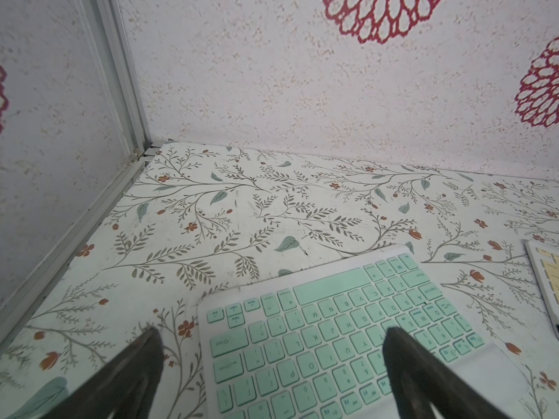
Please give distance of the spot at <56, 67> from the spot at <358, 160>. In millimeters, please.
450mm
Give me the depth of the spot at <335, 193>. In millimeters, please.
340mm
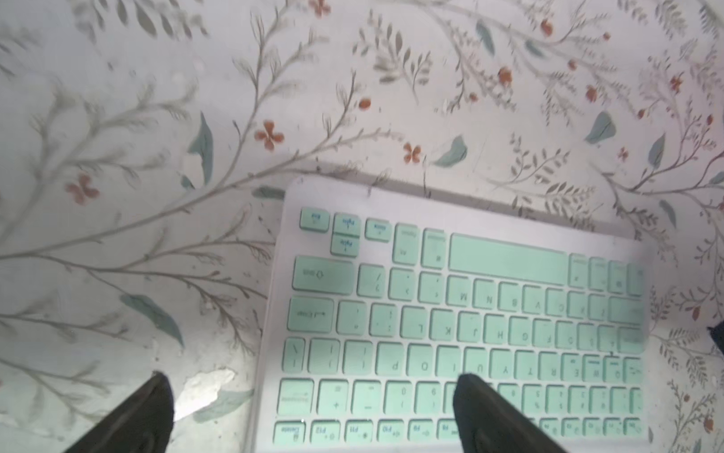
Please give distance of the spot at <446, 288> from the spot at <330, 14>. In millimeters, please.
155mm
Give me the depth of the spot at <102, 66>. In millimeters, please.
119mm
